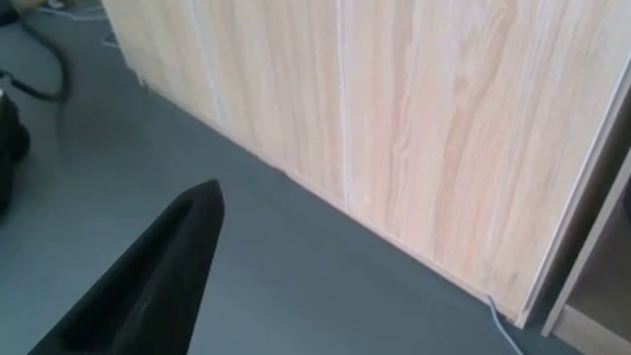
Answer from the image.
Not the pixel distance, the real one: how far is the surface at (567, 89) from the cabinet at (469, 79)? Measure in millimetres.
Around 138 mm, point to point.
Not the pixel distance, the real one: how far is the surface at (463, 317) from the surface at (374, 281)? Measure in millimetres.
Around 197 mm, point to point.
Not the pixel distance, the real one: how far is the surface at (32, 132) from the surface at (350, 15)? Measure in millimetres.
Around 985 mm, point to point.
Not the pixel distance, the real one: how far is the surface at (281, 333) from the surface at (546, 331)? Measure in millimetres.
Around 527 mm, point to point.
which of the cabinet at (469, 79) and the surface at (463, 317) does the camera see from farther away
The surface at (463, 317) is farther.
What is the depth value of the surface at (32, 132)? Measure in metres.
Somewhere near 1.426 m.
